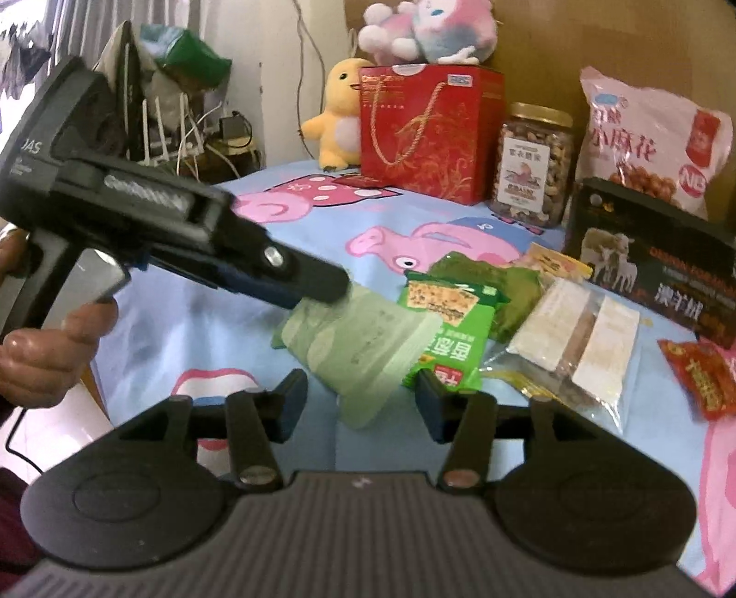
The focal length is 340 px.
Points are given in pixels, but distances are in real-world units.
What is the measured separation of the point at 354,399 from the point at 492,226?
11.90 inches

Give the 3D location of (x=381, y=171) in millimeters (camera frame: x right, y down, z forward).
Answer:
(23, -203, 525)

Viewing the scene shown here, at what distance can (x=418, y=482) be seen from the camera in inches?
2.19

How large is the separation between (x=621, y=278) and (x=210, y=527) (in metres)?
0.322

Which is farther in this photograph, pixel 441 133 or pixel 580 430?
pixel 441 133

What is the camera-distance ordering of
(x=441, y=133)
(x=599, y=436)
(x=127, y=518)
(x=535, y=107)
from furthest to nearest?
1. (x=441, y=133)
2. (x=535, y=107)
3. (x=599, y=436)
4. (x=127, y=518)

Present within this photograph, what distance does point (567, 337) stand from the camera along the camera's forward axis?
156 millimetres

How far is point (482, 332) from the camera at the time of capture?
17.6 cm

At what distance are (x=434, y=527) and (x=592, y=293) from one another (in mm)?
190

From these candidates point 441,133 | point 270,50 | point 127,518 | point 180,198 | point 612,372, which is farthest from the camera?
point 270,50

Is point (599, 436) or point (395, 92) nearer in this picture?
point (599, 436)

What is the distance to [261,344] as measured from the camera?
203 millimetres

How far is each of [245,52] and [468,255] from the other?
773 millimetres

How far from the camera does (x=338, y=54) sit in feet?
2.191

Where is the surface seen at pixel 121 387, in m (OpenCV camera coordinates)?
(-0.150, 0.055, 0.166)

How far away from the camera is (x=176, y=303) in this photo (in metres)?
0.239

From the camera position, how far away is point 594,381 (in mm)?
134

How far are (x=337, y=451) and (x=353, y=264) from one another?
0.564 ft

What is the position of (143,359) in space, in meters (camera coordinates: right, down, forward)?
(-0.146, 0.040, 0.188)

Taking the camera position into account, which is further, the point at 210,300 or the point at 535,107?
the point at 535,107

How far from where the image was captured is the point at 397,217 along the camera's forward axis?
38.1cm

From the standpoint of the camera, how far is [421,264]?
290 mm

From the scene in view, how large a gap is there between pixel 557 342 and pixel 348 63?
569 millimetres
